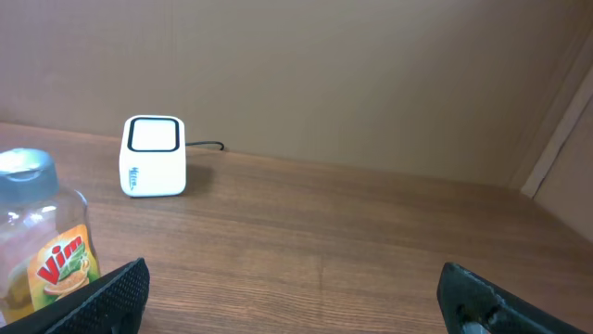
pixel column 423, row 245 range from camera: 17.2 inches
dist pixel column 246, row 303 to pixel column 44, row 254: 7.0 inches
pixel column 501, row 301 depth from viewpoint: 2.7 inches
distance between pixel column 528, row 263 and pixel column 554, row 134: 13.4 inches
est. distance pixel column 318, row 211 to pixel column 501, row 301: 16.1 inches
pixel column 246, row 303 range from camera: 11.9 inches
pixel column 44, row 254 depth value: 7.8 inches
pixel column 318, row 211 camera depth: 18.7 inches
